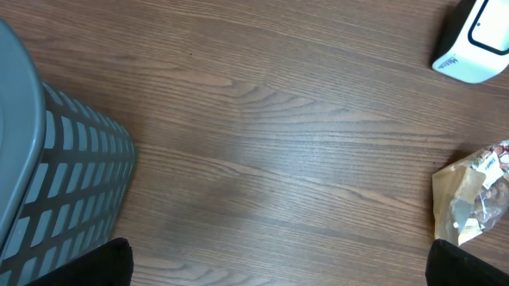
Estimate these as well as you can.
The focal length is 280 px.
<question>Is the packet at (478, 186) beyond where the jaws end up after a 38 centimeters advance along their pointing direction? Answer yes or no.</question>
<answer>no</answer>
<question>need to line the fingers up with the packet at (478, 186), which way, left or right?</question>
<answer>right</answer>
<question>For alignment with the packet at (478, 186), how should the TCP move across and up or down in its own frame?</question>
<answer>right: 30.3 centimeters; down: 15.2 centimeters</answer>
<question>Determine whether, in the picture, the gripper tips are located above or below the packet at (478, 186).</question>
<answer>below</answer>
